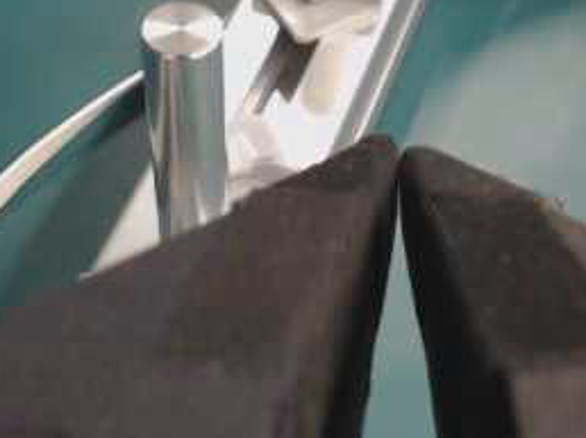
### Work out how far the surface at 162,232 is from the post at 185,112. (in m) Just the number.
0.031

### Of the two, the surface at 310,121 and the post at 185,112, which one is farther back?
surface at 310,121

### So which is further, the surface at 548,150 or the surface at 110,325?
surface at 548,150

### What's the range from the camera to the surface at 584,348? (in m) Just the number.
0.097

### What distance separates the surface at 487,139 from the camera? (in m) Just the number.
0.296

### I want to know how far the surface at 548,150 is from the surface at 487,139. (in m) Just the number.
0.013

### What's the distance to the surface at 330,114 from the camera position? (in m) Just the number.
0.267

